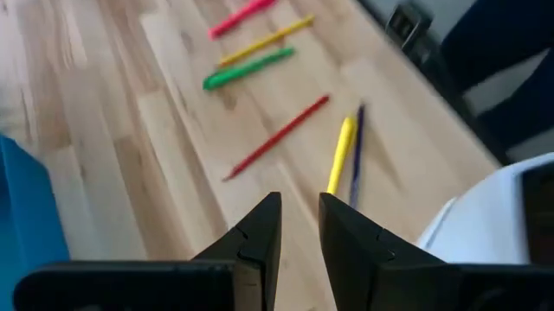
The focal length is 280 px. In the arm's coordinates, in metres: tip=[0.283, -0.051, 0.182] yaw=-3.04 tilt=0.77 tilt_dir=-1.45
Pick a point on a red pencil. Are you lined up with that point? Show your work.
Red pencil: pixel (272, 142)
Where the gripper would land if it went straight down: (292, 255)
Gap right in the image ≈ -0.022 m
Gap up in the image ≈ 0.132 m
Image right, in the arm's axes = (cos(yaw), sin(yaw)) = (cos(-3.04), sin(-3.04)) = (-0.995, -0.101)
Image up, in the arm's axes = (-sin(yaw), cos(yaw)) = (0.101, -0.995)
Move = gap right × image right + gap up × image up = -0.022 × (-0.995, -0.101) + 0.132 × (0.101, -0.995) = (0.035, -0.129) m
New position = tip + move = (0.283, -0.051) + (0.035, -0.129) = (0.318, -0.180) m
Length of the move = √(0.035² + (-0.129)²) = 0.134 m
Lined up (within 0.02 m)? 0.134 ≥ 0.02, so no
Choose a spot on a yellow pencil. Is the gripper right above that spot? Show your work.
Yellow pencil: pixel (272, 38)
Where the gripper would land if it went straight down: (292, 255)
Gap right in the image ≈ -0.023 m
Gap up in the image ≈ 0.303 m
Image right, in the arm's axes = (cos(yaw), sin(yaw)) = (cos(-3.04), sin(-3.04)) = (-0.995, -0.101)
Image up, in the arm's axes = (-sin(yaw), cos(yaw)) = (0.101, -0.995)
Move = gap right × image right + gap up × image up = -0.023 × (-0.995, -0.101) + 0.303 × (0.101, -0.995) = (0.053, -0.299) m
New position = tip + move = (0.283, -0.051) + (0.053, -0.299) = (0.336, -0.350) m
Length of the move = √(0.053² + (-0.299)²) = 0.304 m
Lined up (within 0.02 m)? 0.304 ≥ 0.02, so no
